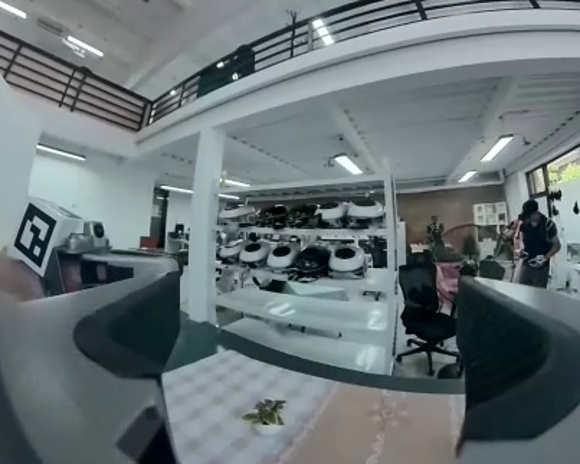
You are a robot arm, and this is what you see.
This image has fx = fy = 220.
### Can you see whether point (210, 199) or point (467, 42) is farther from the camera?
point (210, 199)

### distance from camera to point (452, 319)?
around 2.01 m

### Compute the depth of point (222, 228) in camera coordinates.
around 2.48 m

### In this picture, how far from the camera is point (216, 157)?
around 2.75 m

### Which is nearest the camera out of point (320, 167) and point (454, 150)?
point (454, 150)

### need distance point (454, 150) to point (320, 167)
around 3.23 m

